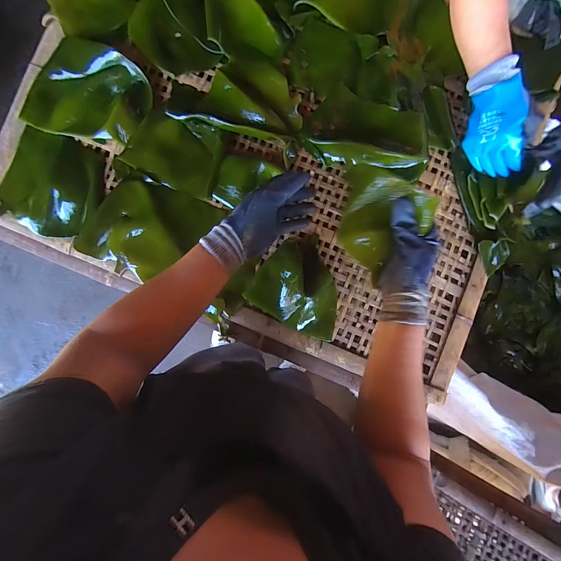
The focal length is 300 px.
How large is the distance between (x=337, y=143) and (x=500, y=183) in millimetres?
317

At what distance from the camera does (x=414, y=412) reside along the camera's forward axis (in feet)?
1.300

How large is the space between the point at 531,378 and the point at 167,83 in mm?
1586

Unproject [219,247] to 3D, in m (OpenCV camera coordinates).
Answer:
(-0.083, -0.044, 0.416)

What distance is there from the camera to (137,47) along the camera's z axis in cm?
60.2

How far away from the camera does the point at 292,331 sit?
598mm

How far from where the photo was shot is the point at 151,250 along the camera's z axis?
0.589 metres

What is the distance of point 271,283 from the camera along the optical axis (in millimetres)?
579

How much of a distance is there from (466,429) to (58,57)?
1.436 m

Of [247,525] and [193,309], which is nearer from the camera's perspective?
[247,525]

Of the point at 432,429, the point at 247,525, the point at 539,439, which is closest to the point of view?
the point at 247,525

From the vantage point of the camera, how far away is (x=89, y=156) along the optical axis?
23.52 inches

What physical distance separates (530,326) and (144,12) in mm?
1592

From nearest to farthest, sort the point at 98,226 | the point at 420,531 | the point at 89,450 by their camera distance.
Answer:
the point at 420,531 < the point at 89,450 < the point at 98,226

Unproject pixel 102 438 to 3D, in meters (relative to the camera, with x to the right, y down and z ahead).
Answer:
(-0.185, 0.165, 0.315)

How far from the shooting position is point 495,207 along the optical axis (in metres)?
0.588

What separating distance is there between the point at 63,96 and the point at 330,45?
0.538 m

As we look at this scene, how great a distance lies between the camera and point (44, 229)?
59.3 cm

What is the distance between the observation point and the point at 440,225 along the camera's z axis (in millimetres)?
617

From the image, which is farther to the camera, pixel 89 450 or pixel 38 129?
pixel 38 129

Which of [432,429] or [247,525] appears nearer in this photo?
[247,525]

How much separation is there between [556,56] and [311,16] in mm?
528

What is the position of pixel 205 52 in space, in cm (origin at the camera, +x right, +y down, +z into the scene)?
(-15.0, -45.9, 61.7)
